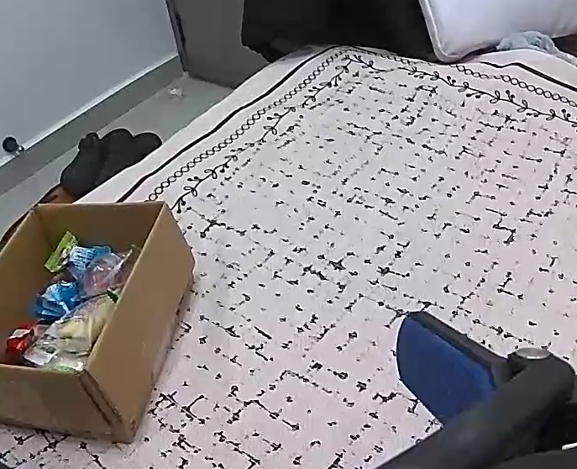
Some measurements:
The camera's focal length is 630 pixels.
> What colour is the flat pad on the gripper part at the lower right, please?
Dark blue
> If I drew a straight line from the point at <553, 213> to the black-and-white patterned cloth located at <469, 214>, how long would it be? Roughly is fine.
3 inches
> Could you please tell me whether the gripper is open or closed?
Only part of the gripper is in view, so I can't tell whether it is open or closed.
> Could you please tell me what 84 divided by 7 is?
It is 12
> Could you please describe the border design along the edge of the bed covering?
The border has a dark line, a chain-like band and a leafy vine design.
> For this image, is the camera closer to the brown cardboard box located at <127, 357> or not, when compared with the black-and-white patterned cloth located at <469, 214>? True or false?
true
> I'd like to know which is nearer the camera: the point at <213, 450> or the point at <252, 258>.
the point at <213, 450>
